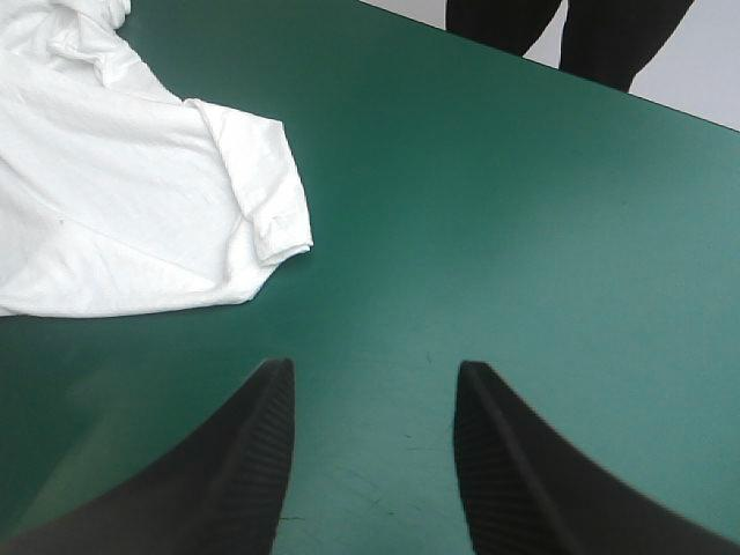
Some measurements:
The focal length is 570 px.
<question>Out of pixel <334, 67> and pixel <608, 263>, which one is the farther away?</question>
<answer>Pixel <334, 67></answer>
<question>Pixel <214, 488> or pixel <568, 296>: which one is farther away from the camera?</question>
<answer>Pixel <568, 296></answer>
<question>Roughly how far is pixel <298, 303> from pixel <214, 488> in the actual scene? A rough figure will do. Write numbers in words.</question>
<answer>Forty-three centimetres</answer>
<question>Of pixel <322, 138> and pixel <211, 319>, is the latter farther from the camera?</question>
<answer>No</answer>
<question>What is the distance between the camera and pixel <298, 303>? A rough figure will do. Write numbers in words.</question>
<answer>Fifty centimetres</answer>
